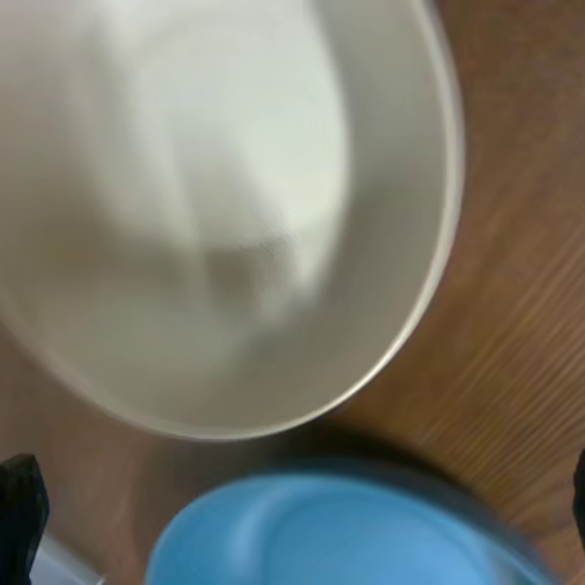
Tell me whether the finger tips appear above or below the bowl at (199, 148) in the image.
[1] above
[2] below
2

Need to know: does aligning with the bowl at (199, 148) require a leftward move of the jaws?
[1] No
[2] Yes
2

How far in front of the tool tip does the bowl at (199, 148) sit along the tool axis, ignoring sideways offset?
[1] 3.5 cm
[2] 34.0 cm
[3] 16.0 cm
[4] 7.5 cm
3

